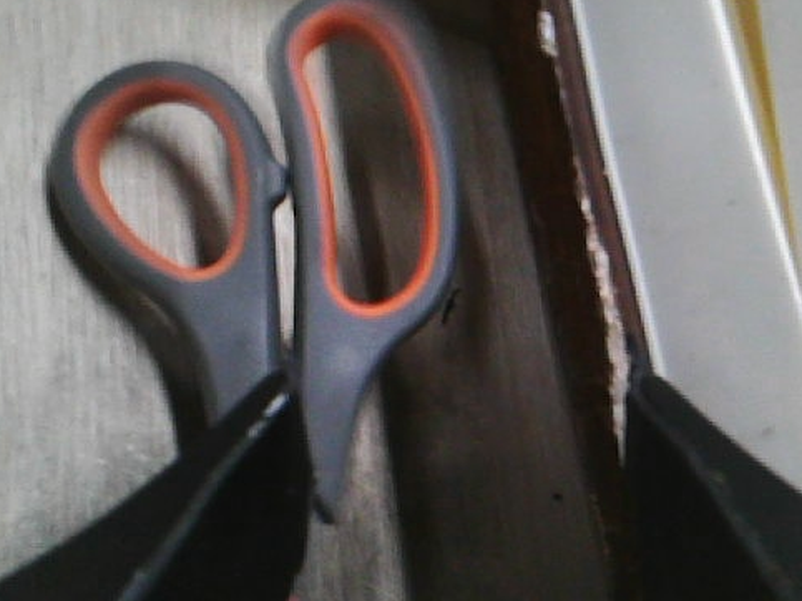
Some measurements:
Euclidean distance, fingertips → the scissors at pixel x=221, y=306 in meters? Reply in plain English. Estimated at 0.054 m.
